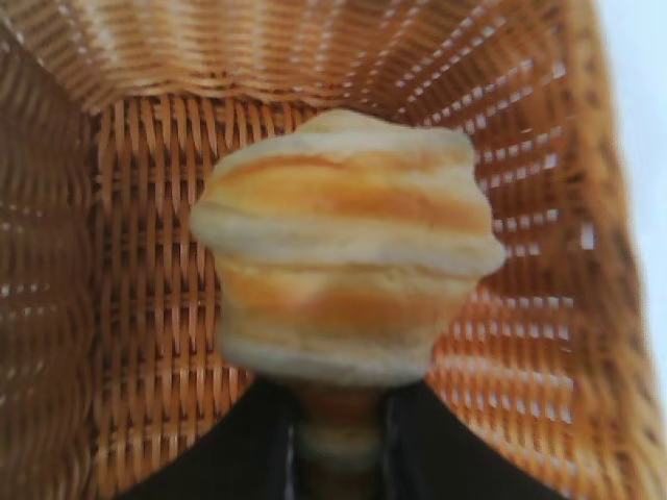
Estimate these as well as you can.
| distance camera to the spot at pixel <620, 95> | 24.3 centimetres. |
